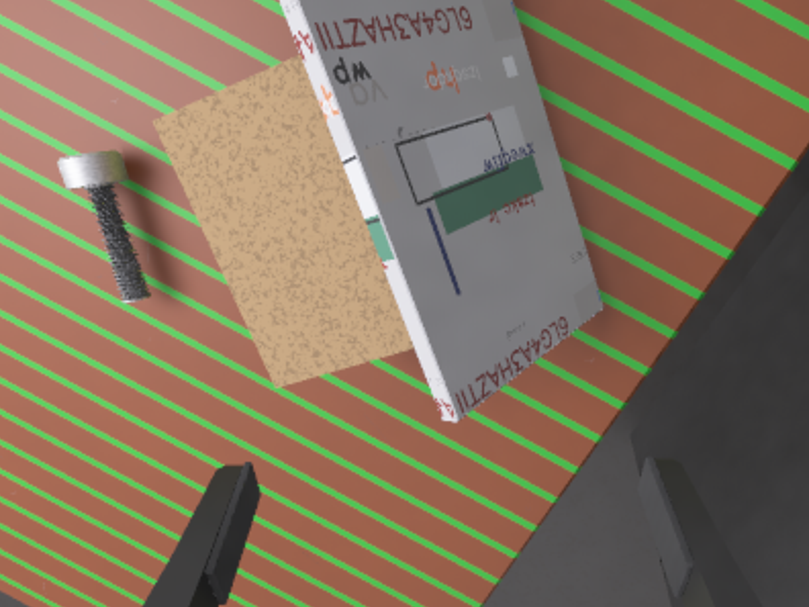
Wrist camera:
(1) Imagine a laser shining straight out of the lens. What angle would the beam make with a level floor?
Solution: 68 deg.
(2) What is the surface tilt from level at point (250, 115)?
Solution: 0 deg.
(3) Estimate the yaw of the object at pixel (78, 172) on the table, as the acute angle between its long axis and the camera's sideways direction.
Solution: 79 deg.
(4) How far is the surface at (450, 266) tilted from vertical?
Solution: 35 deg.
